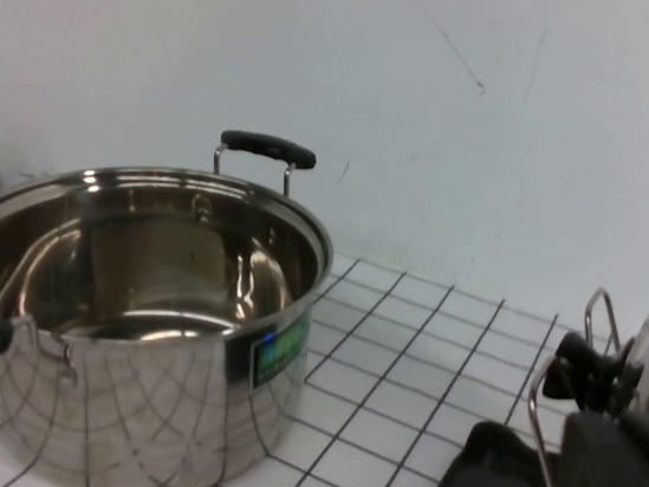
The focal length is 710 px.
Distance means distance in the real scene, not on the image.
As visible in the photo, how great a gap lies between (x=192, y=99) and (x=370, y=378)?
312 millimetres

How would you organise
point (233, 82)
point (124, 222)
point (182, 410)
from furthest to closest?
point (233, 82), point (124, 222), point (182, 410)

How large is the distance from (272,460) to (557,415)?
0.701 feet

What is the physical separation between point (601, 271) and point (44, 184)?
428 millimetres

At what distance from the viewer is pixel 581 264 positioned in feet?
1.938

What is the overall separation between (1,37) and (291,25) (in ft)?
1.070

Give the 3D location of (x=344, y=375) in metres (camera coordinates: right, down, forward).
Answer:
(0.015, 0.100, 0.539)

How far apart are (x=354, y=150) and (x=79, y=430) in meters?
0.337

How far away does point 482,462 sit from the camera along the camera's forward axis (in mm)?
469

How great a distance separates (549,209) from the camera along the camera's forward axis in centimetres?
58.1

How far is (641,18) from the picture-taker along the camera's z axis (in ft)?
1.612

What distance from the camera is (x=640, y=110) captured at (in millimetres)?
517

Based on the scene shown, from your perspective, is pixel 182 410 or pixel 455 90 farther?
pixel 455 90

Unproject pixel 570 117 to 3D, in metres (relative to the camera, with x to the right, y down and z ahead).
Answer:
(0.183, -0.094, 0.540)

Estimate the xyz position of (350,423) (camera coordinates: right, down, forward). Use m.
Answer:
(0.018, 0.125, 0.494)

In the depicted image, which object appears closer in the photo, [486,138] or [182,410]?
[182,410]

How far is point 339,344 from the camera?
570 millimetres

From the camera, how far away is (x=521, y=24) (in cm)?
52.4

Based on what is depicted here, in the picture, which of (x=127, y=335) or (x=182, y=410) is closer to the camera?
(x=182, y=410)

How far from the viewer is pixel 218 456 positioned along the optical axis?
427 millimetres

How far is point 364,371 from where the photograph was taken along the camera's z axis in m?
0.544

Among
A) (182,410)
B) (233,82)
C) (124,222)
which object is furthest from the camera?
(233,82)

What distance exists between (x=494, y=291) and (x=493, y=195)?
92mm
